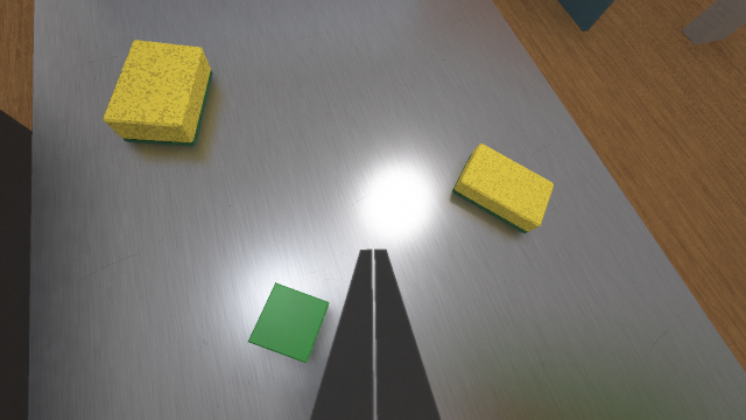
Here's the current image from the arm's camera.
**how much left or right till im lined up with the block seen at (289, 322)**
From here, 2.7 inches left.

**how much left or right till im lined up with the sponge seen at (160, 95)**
From here, 8.8 inches left.

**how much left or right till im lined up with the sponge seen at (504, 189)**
From here, 6.1 inches right.

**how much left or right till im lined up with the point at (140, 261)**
From here, 8.8 inches left.

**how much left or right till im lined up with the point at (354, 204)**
From here, 0.8 inches left.

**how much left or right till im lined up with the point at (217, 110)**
From here, 7.4 inches left.

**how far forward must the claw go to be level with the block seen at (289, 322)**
3.0 inches ahead.

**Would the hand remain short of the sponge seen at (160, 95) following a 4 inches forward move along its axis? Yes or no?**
yes

